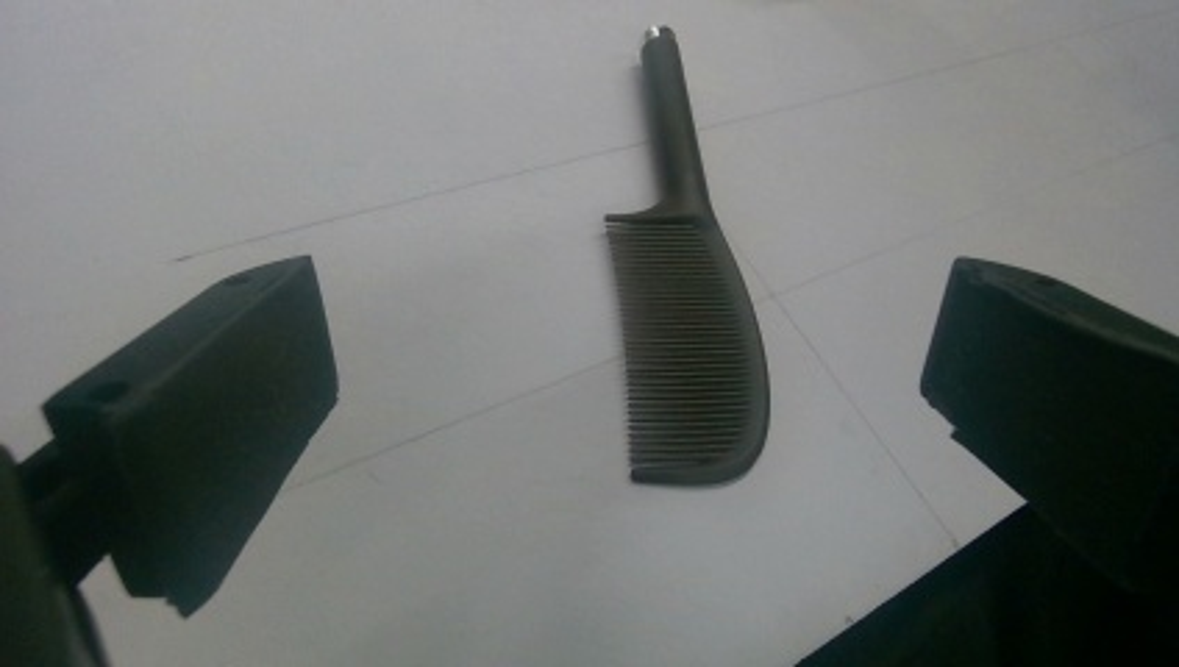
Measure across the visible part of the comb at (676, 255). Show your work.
Actual size ≈ 4.7 cm
Edge pixels: (613, 262), (729, 250)
Size in pixels = √((729 − 613)² + (262 − 250)²) = 117 px
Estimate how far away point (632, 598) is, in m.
0.174
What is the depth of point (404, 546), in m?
0.170
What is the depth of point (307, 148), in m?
0.239
